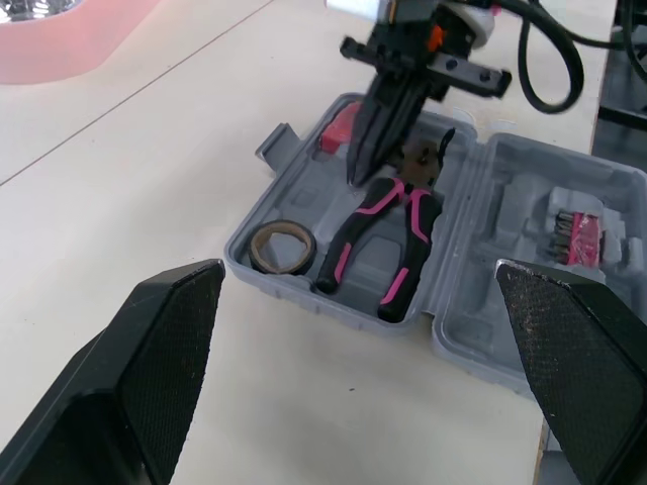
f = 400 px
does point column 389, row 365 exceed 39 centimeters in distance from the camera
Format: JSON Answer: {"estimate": false}
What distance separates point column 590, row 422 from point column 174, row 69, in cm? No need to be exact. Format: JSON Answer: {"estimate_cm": 43}
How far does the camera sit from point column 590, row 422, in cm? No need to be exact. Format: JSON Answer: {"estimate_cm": 7}
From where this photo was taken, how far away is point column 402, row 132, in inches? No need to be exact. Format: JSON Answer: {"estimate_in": 10}
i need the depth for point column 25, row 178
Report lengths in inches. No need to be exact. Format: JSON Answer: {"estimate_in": 12}
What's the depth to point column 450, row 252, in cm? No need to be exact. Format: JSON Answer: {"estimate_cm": 24}
